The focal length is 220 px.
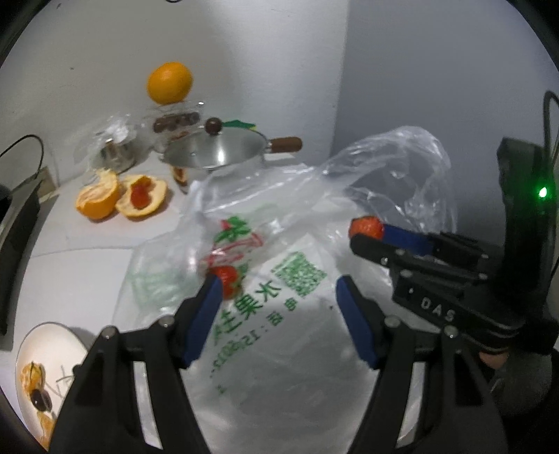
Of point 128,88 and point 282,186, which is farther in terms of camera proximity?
point 128,88

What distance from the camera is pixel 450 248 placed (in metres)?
0.13

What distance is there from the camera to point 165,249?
138mm

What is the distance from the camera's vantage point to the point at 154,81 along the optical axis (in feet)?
0.92

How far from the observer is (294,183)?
0.598 feet

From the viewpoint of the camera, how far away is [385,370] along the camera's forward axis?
0.164ft

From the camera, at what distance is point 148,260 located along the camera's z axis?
128 millimetres

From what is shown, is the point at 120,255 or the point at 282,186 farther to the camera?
the point at 120,255

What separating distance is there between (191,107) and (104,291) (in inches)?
14.47

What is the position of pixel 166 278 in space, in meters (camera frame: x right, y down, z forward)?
(-0.076, 0.036, 0.129)

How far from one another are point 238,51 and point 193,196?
0.51 metres

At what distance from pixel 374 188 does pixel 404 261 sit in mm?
152

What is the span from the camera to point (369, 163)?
19.2cm

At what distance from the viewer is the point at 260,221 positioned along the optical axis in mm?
185

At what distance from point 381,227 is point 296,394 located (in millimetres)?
160

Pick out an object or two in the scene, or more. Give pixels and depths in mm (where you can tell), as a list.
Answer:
- white plate (42, 344)
- bag (280, 314): 190 mm
- whole orange (169, 83): 289 mm
- lidded steel pot (213, 150): 329 mm

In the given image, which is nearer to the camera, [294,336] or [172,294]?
[172,294]

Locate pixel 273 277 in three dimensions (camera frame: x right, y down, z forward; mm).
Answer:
(-4, 54, 221)
